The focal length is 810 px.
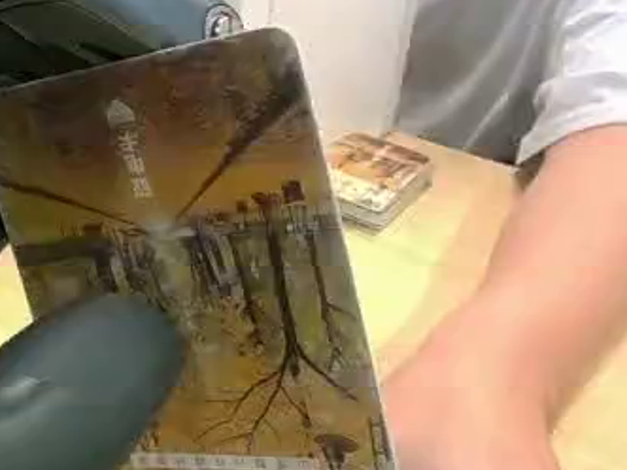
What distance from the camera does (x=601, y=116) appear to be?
1.492 ft

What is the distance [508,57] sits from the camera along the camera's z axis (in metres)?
0.623

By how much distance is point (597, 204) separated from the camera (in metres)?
0.392

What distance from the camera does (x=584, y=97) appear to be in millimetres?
468
